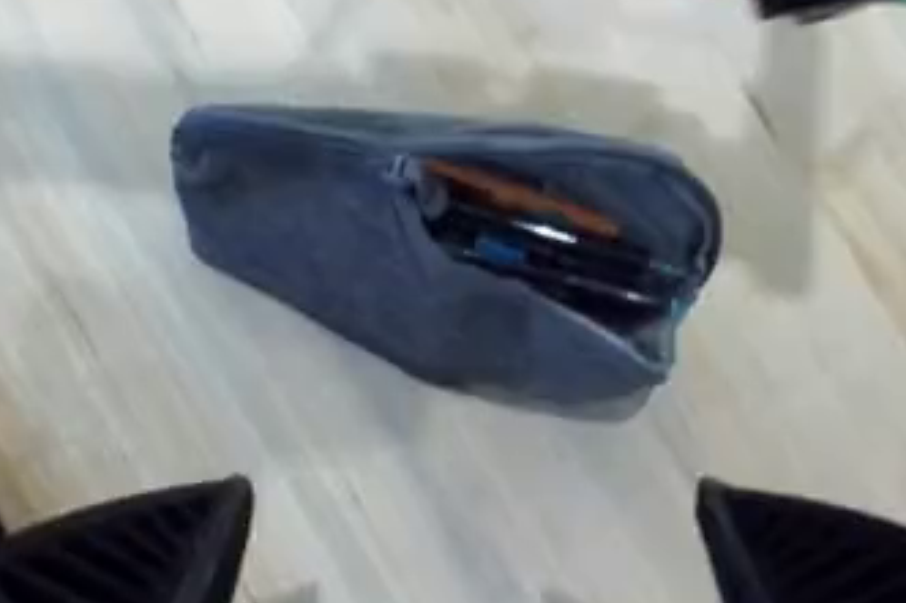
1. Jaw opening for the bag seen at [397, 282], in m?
0.114 m
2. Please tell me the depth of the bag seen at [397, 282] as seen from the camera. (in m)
0.407 m
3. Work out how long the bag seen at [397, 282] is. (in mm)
228 mm
